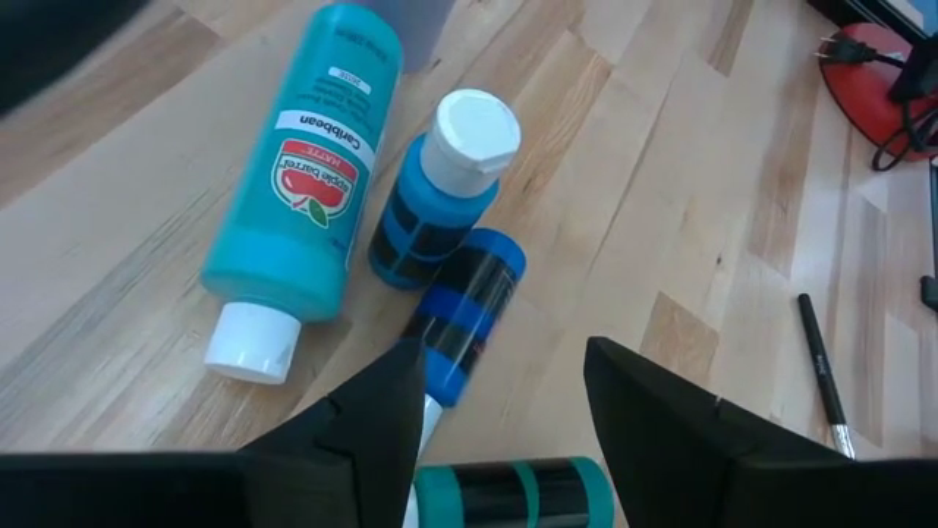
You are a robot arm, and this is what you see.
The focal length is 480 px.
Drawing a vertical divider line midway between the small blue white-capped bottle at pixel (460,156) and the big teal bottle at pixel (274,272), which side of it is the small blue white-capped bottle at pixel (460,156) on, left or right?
Right.
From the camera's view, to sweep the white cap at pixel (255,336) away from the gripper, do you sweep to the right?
No.
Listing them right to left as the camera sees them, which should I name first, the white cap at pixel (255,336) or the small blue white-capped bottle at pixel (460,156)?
The small blue white-capped bottle.
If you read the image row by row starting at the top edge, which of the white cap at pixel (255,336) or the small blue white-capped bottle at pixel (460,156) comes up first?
The small blue white-capped bottle.
